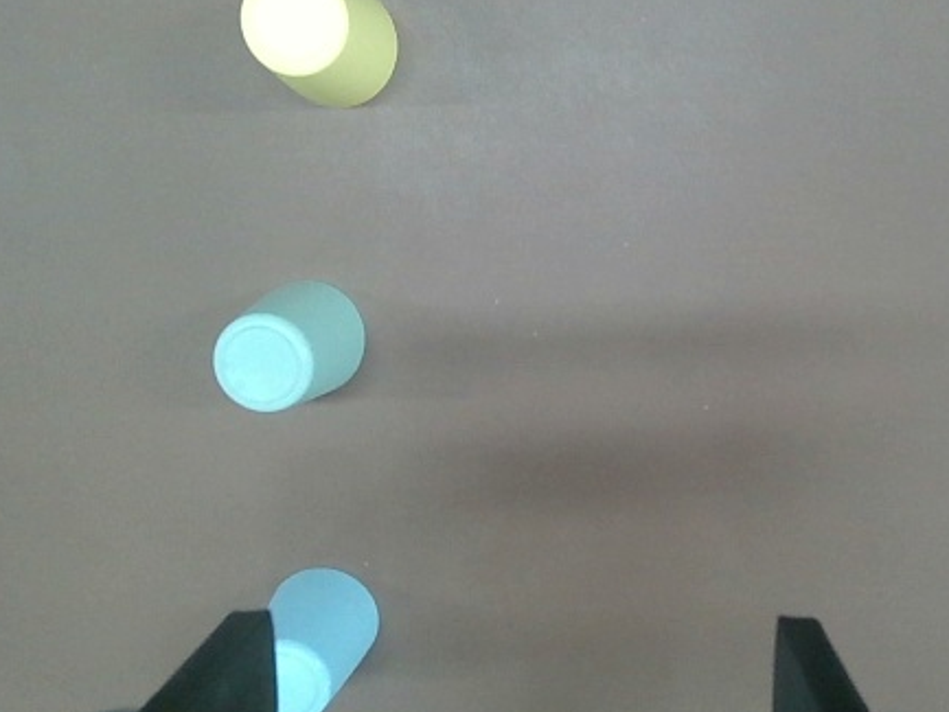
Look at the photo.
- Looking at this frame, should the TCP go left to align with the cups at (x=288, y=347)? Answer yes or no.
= yes
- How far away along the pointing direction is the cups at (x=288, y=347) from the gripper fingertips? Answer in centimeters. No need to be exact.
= 31
